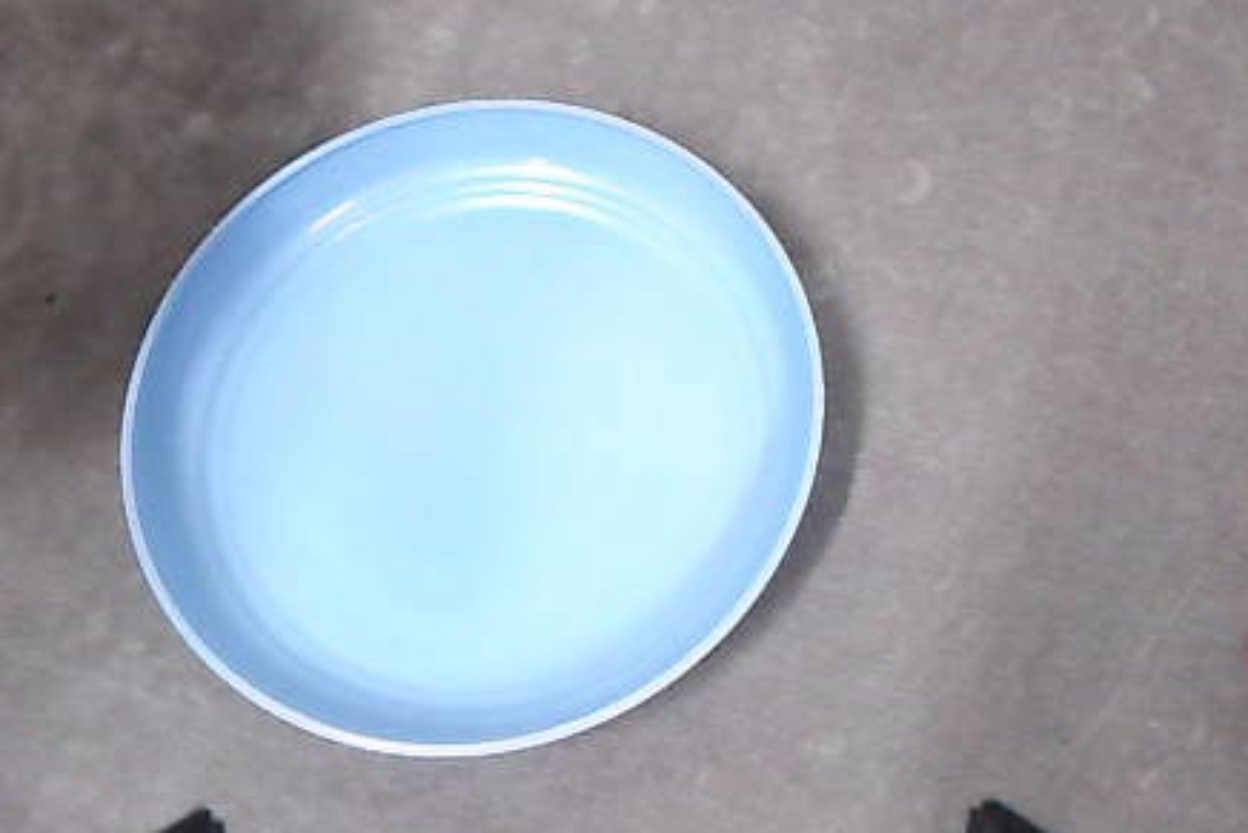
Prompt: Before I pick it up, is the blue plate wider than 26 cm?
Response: nope

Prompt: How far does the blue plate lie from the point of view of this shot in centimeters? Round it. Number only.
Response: 38

